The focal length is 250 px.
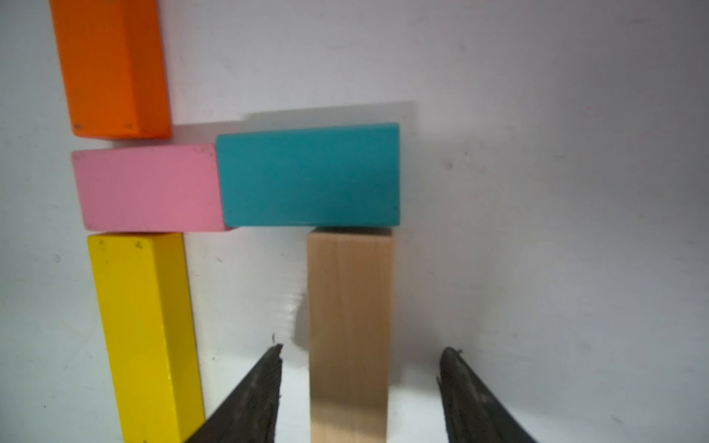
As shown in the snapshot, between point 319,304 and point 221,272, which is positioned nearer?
point 319,304

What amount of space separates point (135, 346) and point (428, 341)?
0.391ft

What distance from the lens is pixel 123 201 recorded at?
9.0cm

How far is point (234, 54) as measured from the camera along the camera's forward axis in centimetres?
8.6

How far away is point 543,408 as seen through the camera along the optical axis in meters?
0.094

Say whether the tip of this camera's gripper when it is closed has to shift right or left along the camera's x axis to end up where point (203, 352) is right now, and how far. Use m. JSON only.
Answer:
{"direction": "left", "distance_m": 0.073}

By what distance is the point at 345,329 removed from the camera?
81mm

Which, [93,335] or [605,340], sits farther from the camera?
[93,335]

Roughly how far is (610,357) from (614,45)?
95 mm

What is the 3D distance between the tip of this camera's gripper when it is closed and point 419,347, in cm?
2.1

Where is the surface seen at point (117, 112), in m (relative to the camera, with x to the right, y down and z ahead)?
(-0.080, -0.034, 0.084)

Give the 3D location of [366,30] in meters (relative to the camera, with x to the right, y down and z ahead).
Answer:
(0.004, -0.057, 0.079)

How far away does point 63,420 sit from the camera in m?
0.127

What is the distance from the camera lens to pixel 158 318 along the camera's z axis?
0.322 ft

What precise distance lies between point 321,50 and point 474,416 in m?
0.115

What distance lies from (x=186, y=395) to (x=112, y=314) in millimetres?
44

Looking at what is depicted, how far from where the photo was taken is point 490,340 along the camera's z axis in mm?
93

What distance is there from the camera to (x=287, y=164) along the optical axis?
3.10 inches

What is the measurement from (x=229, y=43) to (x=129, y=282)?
0.092 m

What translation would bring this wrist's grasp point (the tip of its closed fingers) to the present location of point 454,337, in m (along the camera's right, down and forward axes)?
(0.033, -0.009, 0.000)

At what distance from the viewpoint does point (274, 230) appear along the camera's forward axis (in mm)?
97

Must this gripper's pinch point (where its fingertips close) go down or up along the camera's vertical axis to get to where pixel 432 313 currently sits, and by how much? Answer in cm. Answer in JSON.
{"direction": "up", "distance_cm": 1.8}

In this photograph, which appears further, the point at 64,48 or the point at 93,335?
the point at 93,335

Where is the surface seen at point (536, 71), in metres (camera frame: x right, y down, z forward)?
(0.056, -0.043, 0.076)
